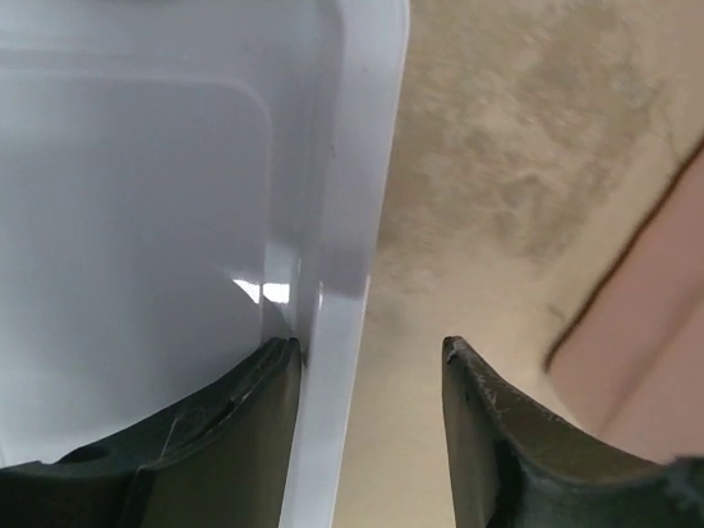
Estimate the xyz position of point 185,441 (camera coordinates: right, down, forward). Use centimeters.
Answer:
(-2.3, 2.5, 7.9)

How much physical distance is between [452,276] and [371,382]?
47 millimetres

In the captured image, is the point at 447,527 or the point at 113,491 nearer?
the point at 113,491

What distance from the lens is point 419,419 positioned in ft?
0.715

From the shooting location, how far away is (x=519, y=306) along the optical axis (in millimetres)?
211

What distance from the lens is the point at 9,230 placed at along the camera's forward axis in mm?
122

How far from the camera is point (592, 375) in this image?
8.11 inches

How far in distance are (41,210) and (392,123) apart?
85 millimetres

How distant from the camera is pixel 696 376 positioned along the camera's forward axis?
17.3cm

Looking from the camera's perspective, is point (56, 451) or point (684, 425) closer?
point (56, 451)

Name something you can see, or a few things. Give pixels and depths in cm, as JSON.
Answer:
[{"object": "white plastic lid", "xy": [353, 264], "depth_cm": 16.4}]

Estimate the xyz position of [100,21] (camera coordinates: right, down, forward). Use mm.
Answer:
(-49, -47, 110)

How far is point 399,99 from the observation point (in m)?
0.143

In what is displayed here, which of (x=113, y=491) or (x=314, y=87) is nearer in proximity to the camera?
(x=113, y=491)

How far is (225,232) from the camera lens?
14.1cm

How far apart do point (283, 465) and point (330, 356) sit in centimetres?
5.3

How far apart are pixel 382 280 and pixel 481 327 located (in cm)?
5.6

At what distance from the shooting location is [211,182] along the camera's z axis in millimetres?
134
